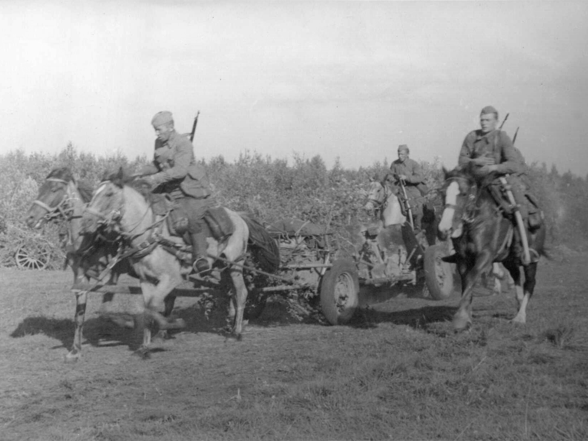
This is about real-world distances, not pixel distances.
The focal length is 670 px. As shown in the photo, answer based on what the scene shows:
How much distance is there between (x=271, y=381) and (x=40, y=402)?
2129 mm

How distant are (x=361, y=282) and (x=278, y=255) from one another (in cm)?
165

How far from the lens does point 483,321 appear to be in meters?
8.79

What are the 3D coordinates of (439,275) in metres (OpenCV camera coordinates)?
(2.71, 1.03, 12.50)

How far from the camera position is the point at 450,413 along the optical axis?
17.2 feet

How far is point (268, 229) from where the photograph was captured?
1057 cm

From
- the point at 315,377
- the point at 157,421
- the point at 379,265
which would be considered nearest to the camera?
the point at 157,421

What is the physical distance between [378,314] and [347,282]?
1.12 meters

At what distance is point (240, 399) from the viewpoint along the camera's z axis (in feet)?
19.5

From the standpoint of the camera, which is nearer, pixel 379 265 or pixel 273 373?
pixel 273 373

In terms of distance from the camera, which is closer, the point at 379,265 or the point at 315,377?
the point at 315,377

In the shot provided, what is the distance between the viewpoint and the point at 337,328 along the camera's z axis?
31.6ft

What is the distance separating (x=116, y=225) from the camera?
26.4 feet

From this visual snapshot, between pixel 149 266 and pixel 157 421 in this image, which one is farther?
pixel 149 266

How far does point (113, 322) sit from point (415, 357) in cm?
571

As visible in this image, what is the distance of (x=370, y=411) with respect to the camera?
17.7 feet

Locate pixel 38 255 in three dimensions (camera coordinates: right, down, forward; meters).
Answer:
(-7.89, 1.08, 21.03)

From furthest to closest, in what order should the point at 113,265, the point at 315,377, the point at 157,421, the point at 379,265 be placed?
the point at 379,265
the point at 113,265
the point at 315,377
the point at 157,421

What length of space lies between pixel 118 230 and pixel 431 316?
471 cm

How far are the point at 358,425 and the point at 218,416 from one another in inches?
45.0

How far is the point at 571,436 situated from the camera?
180 inches

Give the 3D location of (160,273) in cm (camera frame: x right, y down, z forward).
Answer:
(-164, 65, 831)

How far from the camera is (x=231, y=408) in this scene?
18.7ft
